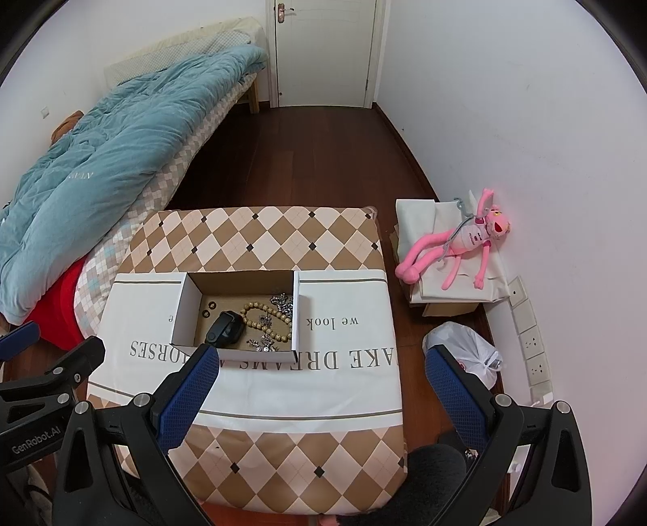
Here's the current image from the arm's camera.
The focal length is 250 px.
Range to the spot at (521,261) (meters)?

0.597 m

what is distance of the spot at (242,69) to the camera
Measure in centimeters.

105.9 cm

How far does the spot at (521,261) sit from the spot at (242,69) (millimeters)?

1682 mm

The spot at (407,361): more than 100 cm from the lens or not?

nope

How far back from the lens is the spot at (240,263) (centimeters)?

44.6 cm

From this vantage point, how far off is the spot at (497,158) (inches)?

25.1 in

